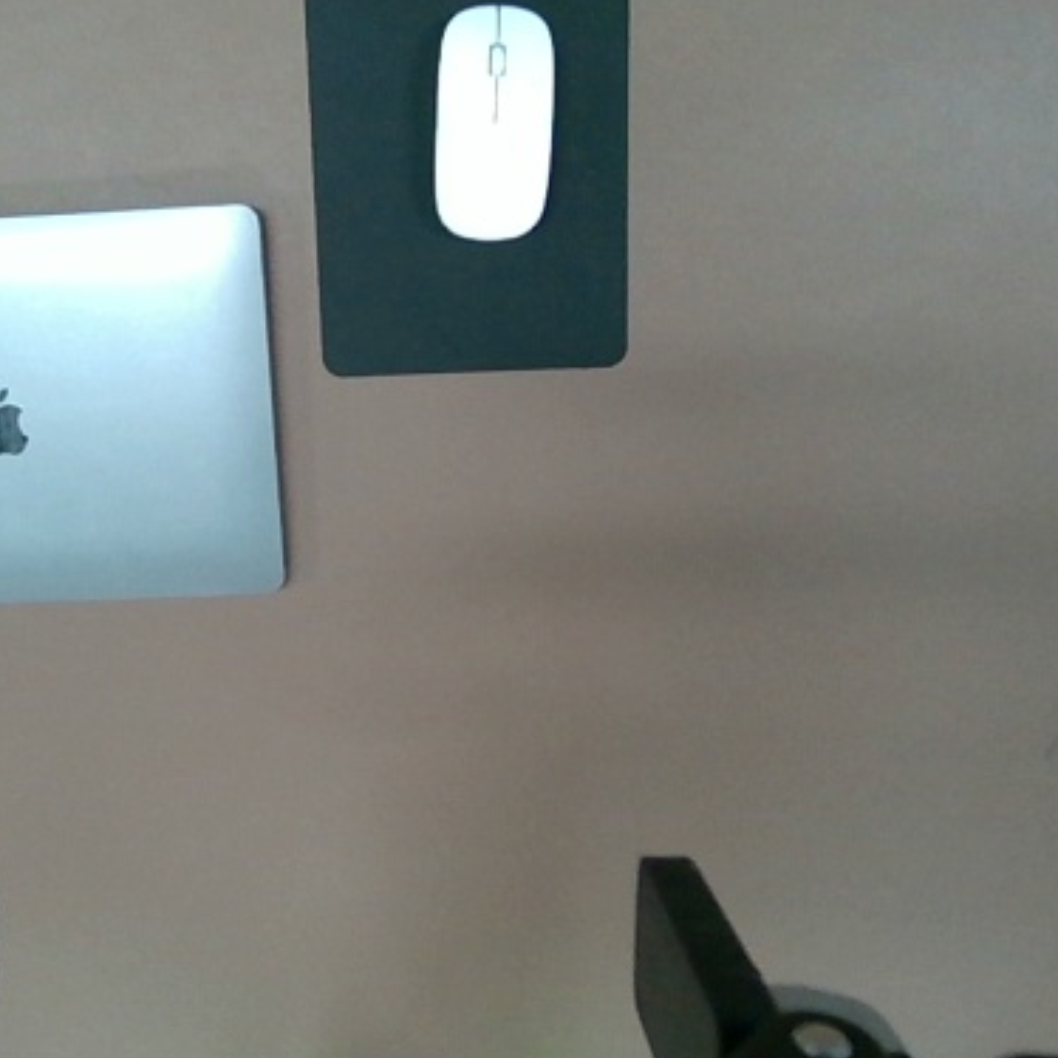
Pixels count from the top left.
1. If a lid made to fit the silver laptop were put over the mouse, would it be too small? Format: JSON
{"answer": "no"}
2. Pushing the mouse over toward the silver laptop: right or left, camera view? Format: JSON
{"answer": "left"}
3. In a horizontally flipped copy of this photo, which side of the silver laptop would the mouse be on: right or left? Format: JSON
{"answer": "left"}
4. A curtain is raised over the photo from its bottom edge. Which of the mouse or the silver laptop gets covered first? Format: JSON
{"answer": "the silver laptop"}
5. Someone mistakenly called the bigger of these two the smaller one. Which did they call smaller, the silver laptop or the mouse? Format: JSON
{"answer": "the silver laptop"}
